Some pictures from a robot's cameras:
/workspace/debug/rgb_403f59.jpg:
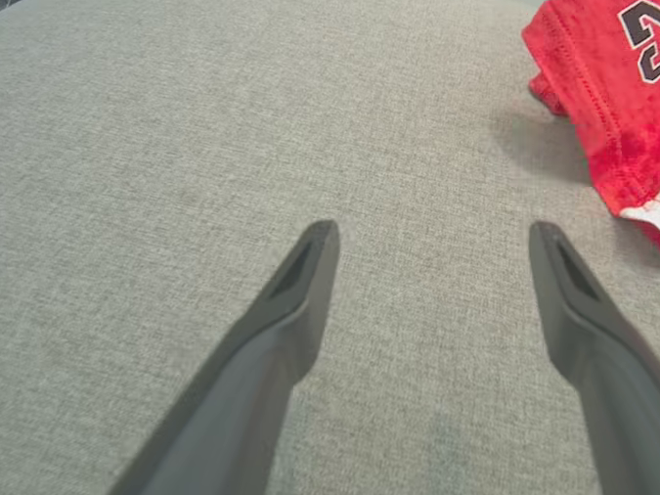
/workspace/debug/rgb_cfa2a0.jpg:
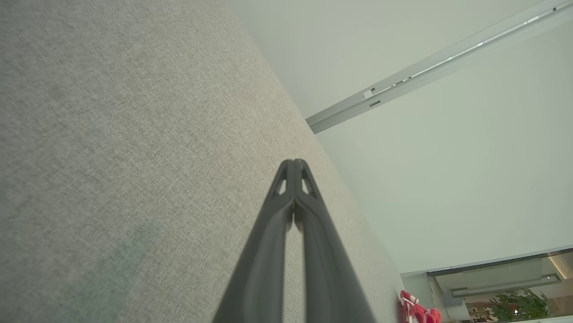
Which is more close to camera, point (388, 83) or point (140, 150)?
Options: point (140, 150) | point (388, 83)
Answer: point (140, 150)
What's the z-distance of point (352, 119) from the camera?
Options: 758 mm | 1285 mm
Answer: 758 mm
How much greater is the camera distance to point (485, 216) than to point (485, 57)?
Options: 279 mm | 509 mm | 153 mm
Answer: 279 mm
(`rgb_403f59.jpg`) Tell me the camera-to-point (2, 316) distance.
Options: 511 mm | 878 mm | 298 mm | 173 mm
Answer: 173 mm
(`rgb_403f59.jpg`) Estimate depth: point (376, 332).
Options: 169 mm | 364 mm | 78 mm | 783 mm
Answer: 169 mm
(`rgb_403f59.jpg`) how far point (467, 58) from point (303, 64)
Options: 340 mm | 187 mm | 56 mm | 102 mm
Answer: 102 mm
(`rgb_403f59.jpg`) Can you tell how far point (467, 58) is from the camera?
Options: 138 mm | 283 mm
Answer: 283 mm
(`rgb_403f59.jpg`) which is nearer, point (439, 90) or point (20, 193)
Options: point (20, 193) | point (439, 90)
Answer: point (20, 193)
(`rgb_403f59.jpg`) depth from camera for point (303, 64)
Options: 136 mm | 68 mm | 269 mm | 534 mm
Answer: 269 mm
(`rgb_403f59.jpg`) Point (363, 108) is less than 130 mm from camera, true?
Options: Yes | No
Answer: No
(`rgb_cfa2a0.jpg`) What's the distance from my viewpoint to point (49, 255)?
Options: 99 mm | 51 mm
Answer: 99 mm
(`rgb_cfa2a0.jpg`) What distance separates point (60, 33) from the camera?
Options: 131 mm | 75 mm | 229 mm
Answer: 131 mm
